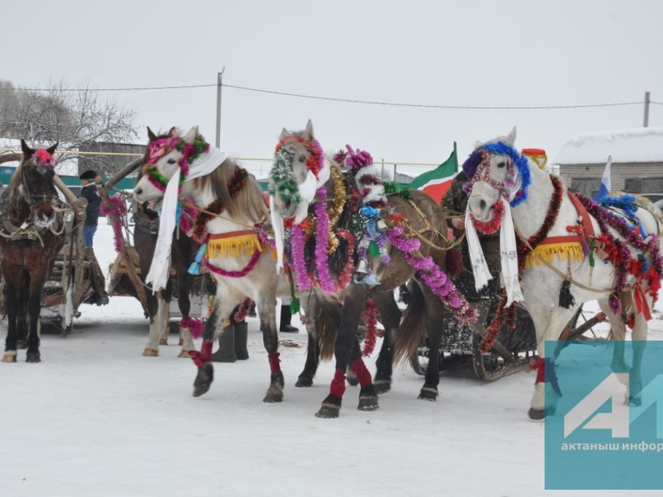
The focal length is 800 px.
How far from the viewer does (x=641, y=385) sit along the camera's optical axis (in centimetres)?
692

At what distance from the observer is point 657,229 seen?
7589 mm

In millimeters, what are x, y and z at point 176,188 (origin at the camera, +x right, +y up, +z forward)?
(-1302, 500, 6699)

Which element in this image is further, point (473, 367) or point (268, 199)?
point (473, 367)

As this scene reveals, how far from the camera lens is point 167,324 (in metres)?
9.87

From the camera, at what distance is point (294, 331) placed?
37.9ft

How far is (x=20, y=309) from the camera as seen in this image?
8.78 m

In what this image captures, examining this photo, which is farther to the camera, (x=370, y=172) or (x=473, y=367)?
(x=473, y=367)

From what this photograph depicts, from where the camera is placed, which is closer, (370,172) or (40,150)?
(370,172)

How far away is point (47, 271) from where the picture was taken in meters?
8.71

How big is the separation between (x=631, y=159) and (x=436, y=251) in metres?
29.2

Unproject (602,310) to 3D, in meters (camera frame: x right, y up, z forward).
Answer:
(2.52, -0.57, 7.44)

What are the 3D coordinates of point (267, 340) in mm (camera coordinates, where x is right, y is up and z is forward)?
(-554, -796, 6872)

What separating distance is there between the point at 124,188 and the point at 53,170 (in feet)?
44.5

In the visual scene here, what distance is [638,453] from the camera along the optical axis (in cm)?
531

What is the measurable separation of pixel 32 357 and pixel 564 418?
17.9ft

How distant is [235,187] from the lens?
6913mm

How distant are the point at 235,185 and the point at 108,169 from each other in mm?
22732

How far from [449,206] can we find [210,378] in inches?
114

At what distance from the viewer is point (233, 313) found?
7.97 metres

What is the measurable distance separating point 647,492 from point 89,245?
35.3 ft
